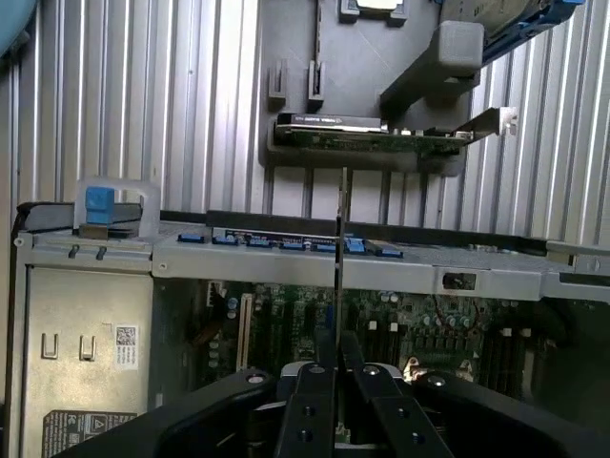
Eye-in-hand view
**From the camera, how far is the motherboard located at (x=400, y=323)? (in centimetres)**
37.0 centimetres.

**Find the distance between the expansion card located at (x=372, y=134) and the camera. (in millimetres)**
296 millimetres.

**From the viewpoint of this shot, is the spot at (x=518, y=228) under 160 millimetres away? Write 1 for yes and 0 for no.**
0

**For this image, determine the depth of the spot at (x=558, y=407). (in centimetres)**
34.5 centimetres.

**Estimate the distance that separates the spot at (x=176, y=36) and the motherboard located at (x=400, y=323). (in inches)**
13.9 inches.

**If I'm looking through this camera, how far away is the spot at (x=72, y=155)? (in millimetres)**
353 millimetres.

